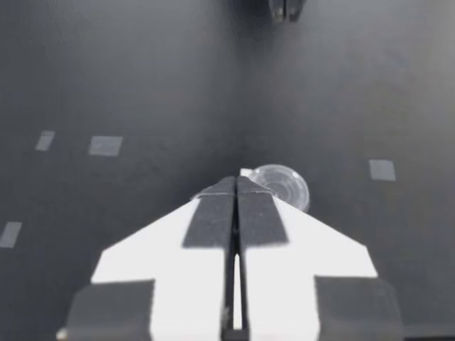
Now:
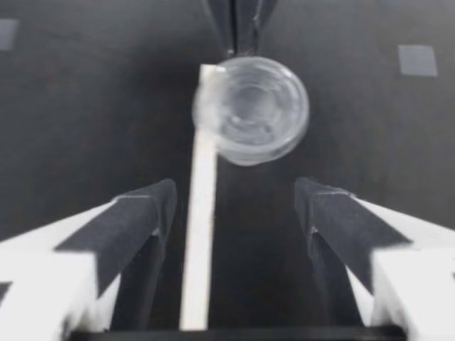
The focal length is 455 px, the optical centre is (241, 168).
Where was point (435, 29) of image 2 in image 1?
[394, 150]
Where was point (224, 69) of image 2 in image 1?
[258, 171]
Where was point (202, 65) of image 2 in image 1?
[241, 169]
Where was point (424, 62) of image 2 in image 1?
[386, 171]
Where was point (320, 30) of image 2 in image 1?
[318, 149]
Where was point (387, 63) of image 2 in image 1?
[361, 171]
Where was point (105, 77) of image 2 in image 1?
[178, 174]
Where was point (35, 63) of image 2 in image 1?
[133, 164]
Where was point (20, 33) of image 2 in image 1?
[124, 145]
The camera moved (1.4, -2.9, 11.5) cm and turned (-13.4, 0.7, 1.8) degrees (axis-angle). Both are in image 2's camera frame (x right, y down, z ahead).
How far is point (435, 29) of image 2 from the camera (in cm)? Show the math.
Match in image 1: (394, 150)
Lens distortion: small
With the camera's turn undone = (394, 150) rotated by (13.4, -0.7, -1.8) degrees = (391, 36)
Disparity in x = 391 - 435 = -44 px
Pixels from centre = 391 - 241 = 150 px
Depth = (focal length * move right - pixels from centre * move ahead) / disparity = (455 * 1.4 - 150 * 11.5) / (-44) = (637 - 1725) / (-44) = -1088 / (-44) = 24.7 cm
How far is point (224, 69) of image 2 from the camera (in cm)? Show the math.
Match in image 1: (258, 171)
Lens distortion: small
With the camera's turn undone = (258, 171) rotated by (13.4, -0.7, -1.8) degrees = (251, 62)
Disparity in x = 251 - 224 = 27 px
Pixels from centre = 251 - 241 = 10 px
Depth = (focal length * move right - pixels from centre * move ahead) / disparity = (455 * 1.4 - 10 * 11.5) / 27 = (637 - 115) / 27 = 522 / 27 = 19.3 cm
